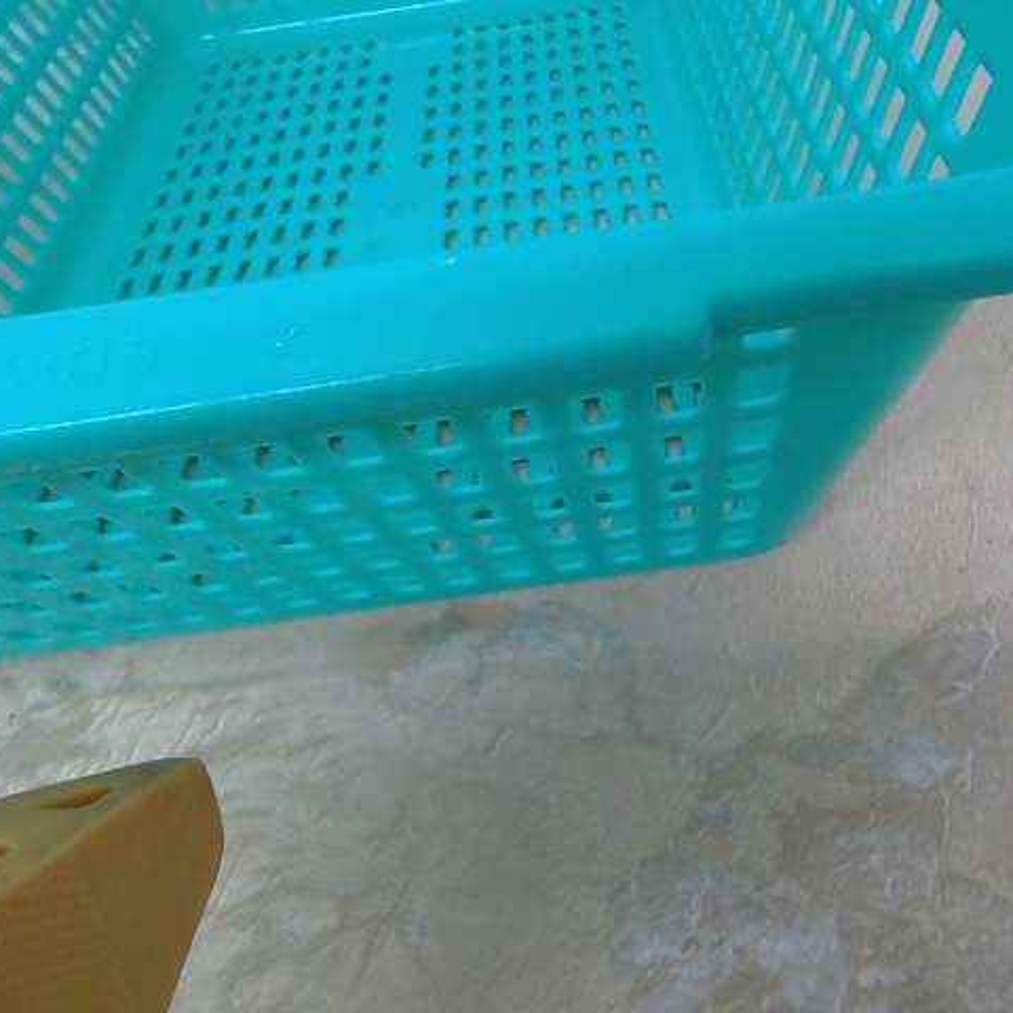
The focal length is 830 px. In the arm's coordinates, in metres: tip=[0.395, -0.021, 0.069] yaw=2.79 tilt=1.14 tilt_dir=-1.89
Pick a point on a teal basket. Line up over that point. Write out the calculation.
Teal basket: at (361, 304)
Spot straight below the gripper: (657, 914)
Error right in the picture ≈ -0.020 m
Error up in the picture ≈ 0.027 m
Picture right, in the arm's axes = (cos(yaw), sin(yaw)) = (cos(2.79), sin(2.79)) = (-0.939, 0.344)
Picture up, in the arm's axes = (-sin(yaw), cos(yaw)) = (-0.344, -0.939)
Move = error right * picture right + error up * picture up = -0.020 * (-0.939, 0.344) + 0.027 * (-0.344, -0.939) = (0.009, -0.032) m
New position = tip + move = (0.395, -0.021) + (0.009, -0.032) = (0.404, -0.053) m
Distance to move = sqrt(0.009^2 + (-0.032)^2) = 0.033 m
Already lined up (within 0.02 m)? 0.033 >= 0.02, so no
